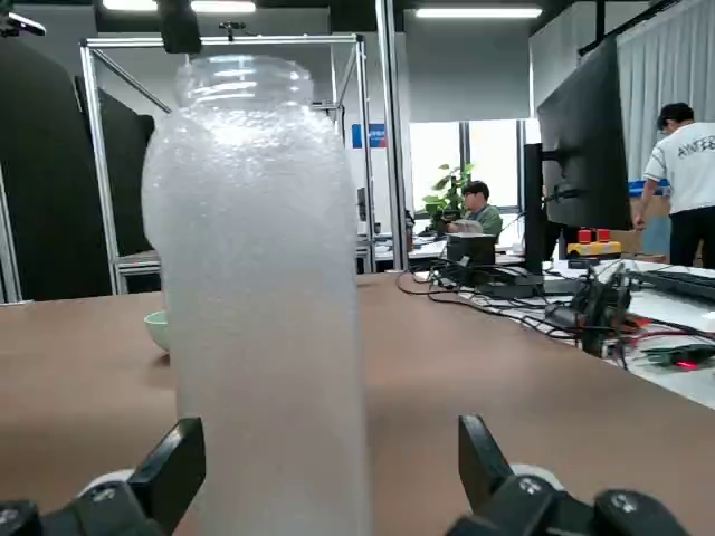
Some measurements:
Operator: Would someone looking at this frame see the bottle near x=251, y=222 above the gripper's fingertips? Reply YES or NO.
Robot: YES
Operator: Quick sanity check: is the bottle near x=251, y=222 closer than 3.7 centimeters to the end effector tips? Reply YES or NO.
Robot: NO
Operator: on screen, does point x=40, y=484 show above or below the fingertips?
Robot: below
